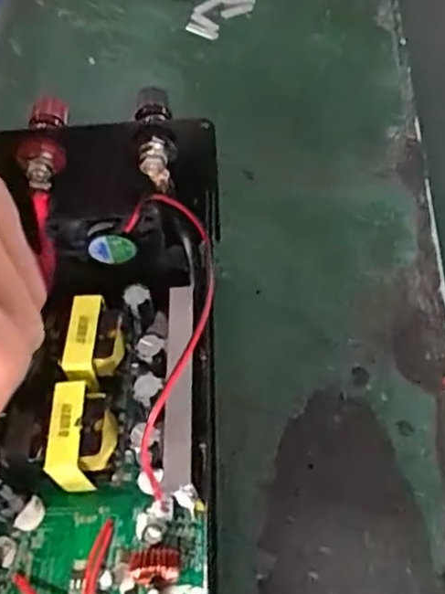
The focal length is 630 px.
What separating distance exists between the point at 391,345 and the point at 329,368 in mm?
33

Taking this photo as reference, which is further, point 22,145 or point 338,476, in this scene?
point 338,476

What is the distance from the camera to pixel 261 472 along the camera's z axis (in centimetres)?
27.4

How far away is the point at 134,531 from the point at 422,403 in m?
0.14

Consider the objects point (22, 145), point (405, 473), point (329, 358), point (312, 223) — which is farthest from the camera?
point (312, 223)

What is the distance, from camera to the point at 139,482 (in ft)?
0.86

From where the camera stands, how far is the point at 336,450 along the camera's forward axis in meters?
0.28

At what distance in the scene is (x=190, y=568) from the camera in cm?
24.7

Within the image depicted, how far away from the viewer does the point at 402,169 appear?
0.36 meters

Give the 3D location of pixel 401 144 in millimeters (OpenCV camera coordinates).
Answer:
(111, -94, 377)

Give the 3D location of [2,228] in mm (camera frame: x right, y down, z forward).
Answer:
(-66, -21, 187)

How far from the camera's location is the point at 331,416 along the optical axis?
29.1cm

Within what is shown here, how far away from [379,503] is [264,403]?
6.3 centimetres

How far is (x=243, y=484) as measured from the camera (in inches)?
10.63

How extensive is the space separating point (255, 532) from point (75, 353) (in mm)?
101

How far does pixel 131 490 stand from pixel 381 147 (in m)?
0.24

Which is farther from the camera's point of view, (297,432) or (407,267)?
(407,267)

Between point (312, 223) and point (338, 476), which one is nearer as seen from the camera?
point (338, 476)

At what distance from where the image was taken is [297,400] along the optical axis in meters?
0.29

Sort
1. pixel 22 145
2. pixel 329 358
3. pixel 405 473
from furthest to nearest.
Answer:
1. pixel 329 358
2. pixel 405 473
3. pixel 22 145

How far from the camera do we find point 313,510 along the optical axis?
268 mm

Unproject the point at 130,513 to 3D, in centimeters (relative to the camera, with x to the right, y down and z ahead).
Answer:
(-3.6, 8.3, 25.7)

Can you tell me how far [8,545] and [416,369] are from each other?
18.8 cm
